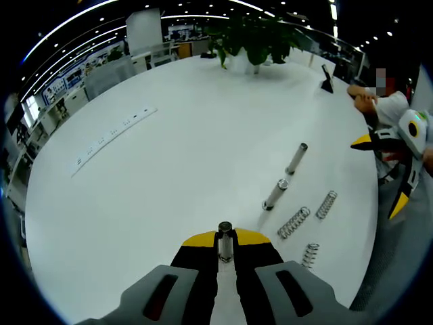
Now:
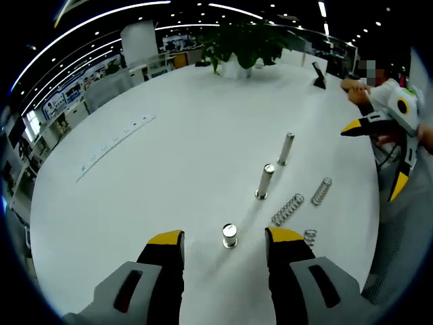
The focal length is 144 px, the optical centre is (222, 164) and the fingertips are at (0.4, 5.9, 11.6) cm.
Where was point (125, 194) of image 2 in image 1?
[124, 193]
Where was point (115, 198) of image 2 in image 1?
[113, 195]
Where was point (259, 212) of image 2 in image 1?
[265, 223]
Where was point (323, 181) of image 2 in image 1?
[328, 194]
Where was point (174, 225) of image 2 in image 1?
[179, 228]
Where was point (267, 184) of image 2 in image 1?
[277, 197]
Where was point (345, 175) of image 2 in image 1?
[349, 188]
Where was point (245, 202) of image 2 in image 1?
[251, 212]
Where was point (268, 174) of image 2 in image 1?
[281, 189]
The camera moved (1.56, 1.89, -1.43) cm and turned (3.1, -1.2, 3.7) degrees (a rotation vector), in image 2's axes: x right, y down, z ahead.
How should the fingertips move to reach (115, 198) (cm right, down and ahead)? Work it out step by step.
Match in image 1: (113, 195)
Lens distortion: too large to triangulate
Estimated depth ≈ 19.4 cm
Right of the camera ≈ -18.6 cm
Down from the camera ≈ 5.7 cm
Offset = (right, down, depth) − fingertips = (-18.6, 5.7, 19.4) − (0.4, 5.9, 11.6) = (-19.0, -0.2, 7.8) cm
Between the fingers? no
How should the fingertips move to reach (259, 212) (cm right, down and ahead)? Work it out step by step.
Match in image 1: (265, 223)
Lens distortion: too large to triangulate
Estimated depth ≈ 17.6 cm
Right of the camera ≈ 4.8 cm
Down from the camera ≈ 6.1 cm
Offset = (right, down, depth) − fingertips = (4.8, 6.1, 17.6) − (0.4, 5.9, 11.6) = (4.4, 0.2, 6.0) cm
Between the fingers? no
